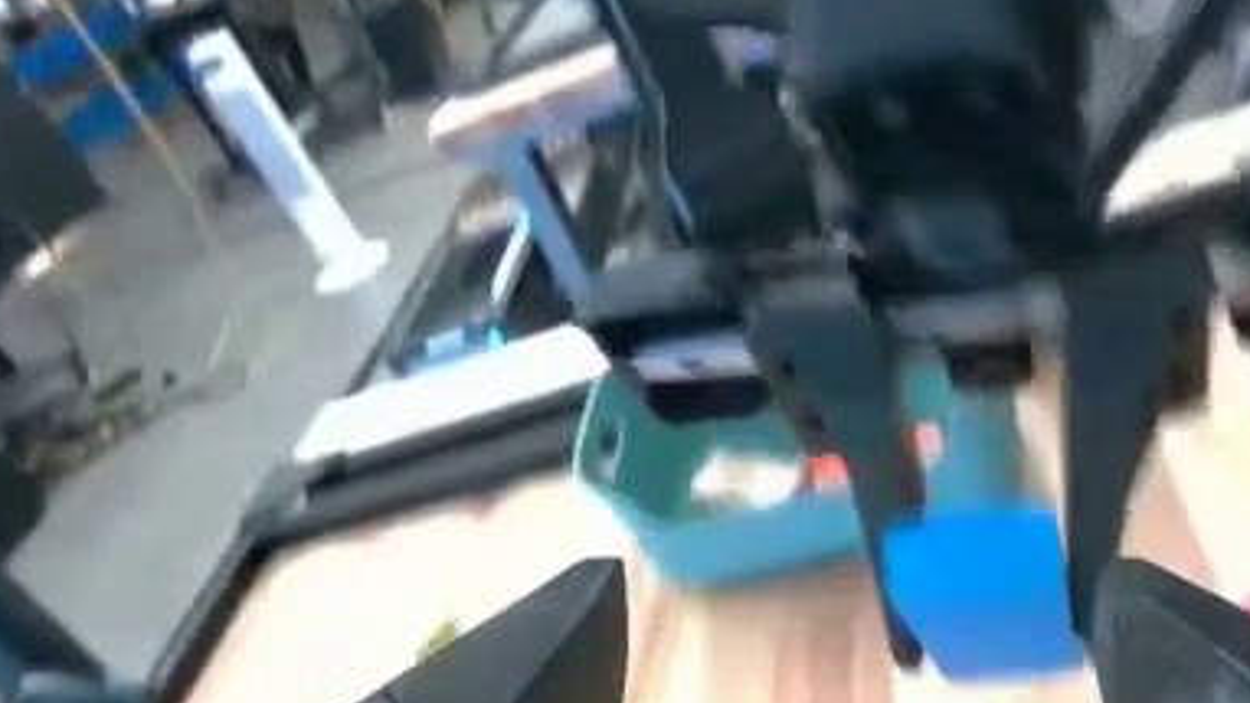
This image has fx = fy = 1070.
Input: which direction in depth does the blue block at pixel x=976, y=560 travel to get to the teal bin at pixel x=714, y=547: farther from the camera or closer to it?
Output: farther
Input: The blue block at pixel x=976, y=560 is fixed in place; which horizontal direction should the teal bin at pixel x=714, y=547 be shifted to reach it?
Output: right
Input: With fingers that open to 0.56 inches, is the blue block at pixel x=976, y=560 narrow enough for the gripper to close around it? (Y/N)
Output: N
